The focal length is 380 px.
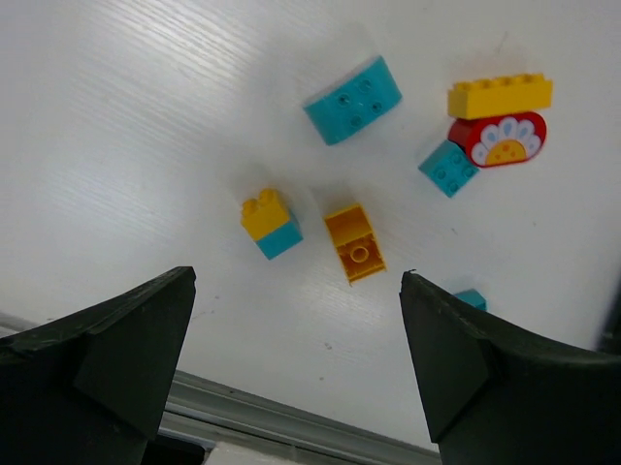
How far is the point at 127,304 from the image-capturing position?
0.102m

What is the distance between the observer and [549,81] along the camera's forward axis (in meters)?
0.267

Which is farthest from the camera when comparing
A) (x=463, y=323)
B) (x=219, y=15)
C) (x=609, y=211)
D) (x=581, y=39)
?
(x=609, y=211)

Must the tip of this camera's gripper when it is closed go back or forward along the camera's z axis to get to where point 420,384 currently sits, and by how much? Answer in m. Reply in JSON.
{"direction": "back", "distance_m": 0.030}

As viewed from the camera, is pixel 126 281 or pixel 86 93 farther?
pixel 126 281

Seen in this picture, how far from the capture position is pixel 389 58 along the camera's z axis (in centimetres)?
27.7

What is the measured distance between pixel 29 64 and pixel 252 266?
0.696ft

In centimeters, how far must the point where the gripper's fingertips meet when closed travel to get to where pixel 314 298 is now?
20.4

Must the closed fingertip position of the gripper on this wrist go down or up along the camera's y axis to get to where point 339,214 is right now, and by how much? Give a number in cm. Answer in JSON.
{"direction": "up", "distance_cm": 3.3}

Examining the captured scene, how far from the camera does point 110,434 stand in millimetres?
89

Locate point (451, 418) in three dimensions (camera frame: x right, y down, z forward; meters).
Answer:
(0.035, 0.046, 0.094)

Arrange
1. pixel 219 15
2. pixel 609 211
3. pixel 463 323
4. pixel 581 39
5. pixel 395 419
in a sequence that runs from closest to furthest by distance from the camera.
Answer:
pixel 463 323
pixel 219 15
pixel 581 39
pixel 609 211
pixel 395 419

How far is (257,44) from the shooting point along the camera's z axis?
0.264m

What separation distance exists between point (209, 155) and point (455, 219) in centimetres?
21.4

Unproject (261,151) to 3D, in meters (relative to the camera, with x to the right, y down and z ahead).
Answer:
(-0.038, -0.065, 0.292)

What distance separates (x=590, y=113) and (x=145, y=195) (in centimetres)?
36.6

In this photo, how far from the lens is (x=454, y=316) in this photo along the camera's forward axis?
96mm

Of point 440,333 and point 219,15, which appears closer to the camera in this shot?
point 440,333

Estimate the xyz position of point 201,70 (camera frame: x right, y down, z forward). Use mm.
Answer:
(-77, -116, 266)

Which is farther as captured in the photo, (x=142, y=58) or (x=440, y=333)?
(x=142, y=58)

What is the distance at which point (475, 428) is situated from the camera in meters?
0.082

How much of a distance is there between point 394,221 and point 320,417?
0.231 m

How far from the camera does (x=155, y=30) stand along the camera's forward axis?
0.831ft

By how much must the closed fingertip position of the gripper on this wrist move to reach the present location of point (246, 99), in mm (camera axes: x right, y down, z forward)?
(-40, -116, 127)

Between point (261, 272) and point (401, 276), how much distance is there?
127 millimetres

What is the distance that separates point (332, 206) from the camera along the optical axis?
316 mm

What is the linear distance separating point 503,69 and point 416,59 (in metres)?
0.070
